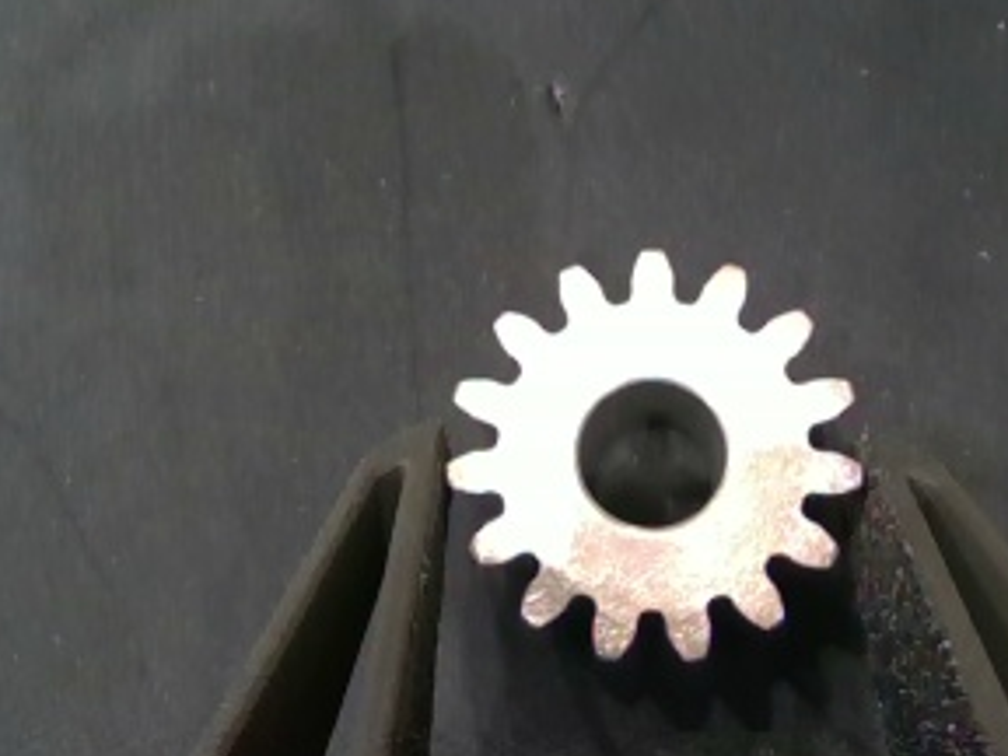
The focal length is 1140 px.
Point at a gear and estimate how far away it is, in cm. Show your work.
Position in the image: (656, 365)
Endpoints: (488, 449), (856, 463)
Apparent span = √((856 - 488)² + (463 - 449)²) = 368 px
True span ≈ 3.8 cm
Depth = focal length · true span / apparent span = 1140 · 3.8 / 368 = 11.8 cm
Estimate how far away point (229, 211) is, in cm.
14.5
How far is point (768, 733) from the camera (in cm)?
13.6
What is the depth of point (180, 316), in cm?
14.4
